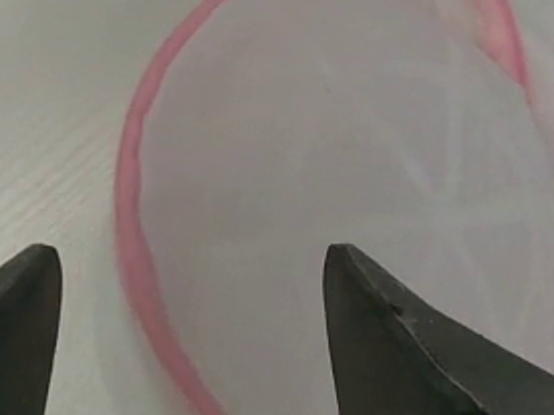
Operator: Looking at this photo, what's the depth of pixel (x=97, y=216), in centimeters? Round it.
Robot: 27 centimeters
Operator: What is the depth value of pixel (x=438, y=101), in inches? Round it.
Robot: 8 inches
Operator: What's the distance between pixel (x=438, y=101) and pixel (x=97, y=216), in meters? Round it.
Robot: 0.13 meters
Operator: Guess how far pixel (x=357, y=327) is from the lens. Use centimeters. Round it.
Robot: 12 centimeters
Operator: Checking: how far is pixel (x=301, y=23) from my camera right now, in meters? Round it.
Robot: 0.20 meters
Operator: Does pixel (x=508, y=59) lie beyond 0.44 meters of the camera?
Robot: no
